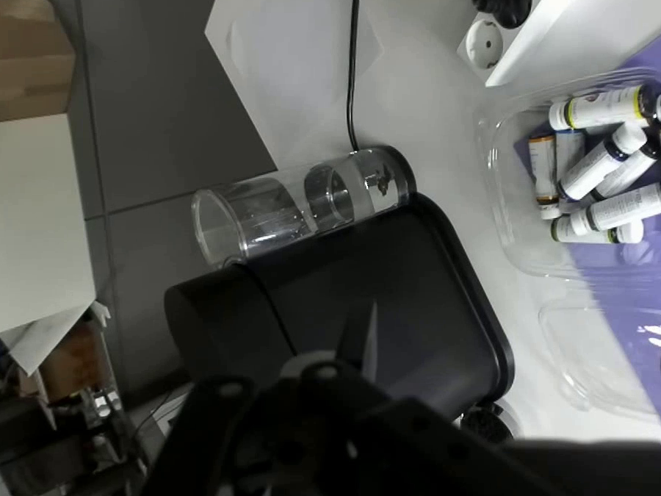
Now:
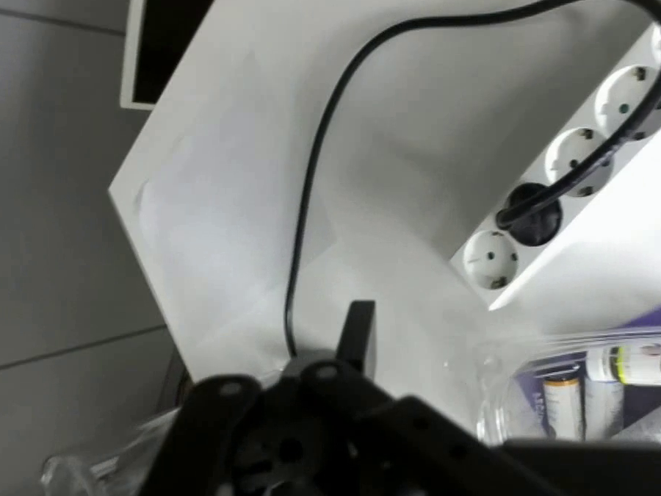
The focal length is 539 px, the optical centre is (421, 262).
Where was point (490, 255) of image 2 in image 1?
[488, 43]
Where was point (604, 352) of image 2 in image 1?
[561, 105]
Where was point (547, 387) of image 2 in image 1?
[530, 144]
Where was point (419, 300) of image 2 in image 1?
[443, 92]
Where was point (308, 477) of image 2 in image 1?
on the gripper
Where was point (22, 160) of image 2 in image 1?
[131, 20]
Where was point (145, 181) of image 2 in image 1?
[232, 20]
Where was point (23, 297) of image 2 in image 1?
[150, 147]
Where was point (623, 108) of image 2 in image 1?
out of view
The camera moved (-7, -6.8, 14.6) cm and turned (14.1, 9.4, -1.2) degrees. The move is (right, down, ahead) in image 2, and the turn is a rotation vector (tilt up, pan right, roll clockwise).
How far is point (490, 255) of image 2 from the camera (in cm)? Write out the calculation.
Same point in image 1: (488, 43)
Lens distortion: small
Without the rotation = (488, 43) rotated by (-14.1, -9.4, 1.2) degrees = (400, 188)
Parallax in x = 400 − 490 = -90 px
Pixels from centre = 400 − 421 = -21 px
Depth = (focal length × move right − pixels from centre × move ahead) ÷ parallax = (539 × (-7) − (-21) × 14.6) ÷ (-90) = (-3773 − (-306.6)) ÷ (-90) = -3466.4 ÷ (-90) = 38.5 cm
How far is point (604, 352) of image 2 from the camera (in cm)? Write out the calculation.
Same point in image 1: (561, 105)
Lens distortion: small
Without the rotation = (561, 105) rotated by (-14.1, -9.4, 1.2) degrees = (467, 246)
Parallax in x = 467 − 604 = -137 px
Pixels from centre = 467 − 421 = 46 px
Depth = (focal length × move right − pixels from centre × move ahead) ÷ parallax = (539 × (-7) − 46 × 14.6) ÷ (-137) = (-3773 − 671.6) ÷ (-137) = -4444.6 ÷ (-137) = 32.4 cm
